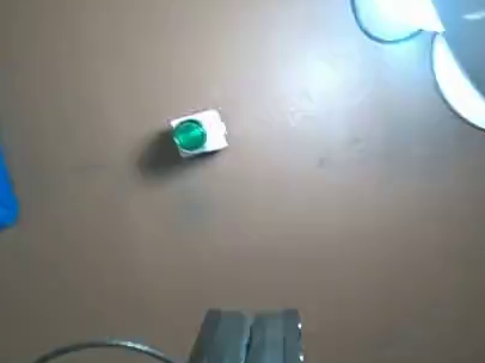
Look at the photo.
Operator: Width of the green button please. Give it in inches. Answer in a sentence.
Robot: I'd estimate 0.9 inches.
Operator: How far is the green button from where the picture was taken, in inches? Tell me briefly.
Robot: Around 13.1 inches.
